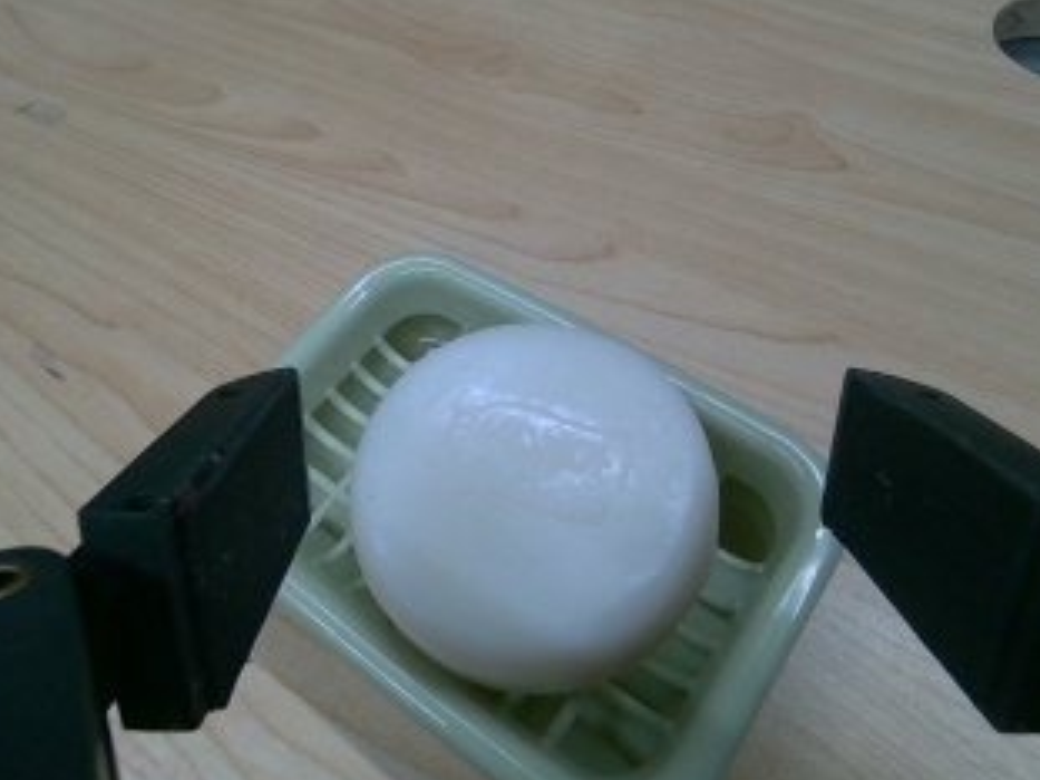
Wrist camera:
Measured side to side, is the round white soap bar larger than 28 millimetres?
yep
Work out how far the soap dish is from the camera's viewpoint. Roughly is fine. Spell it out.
one hundred twenty-four millimetres
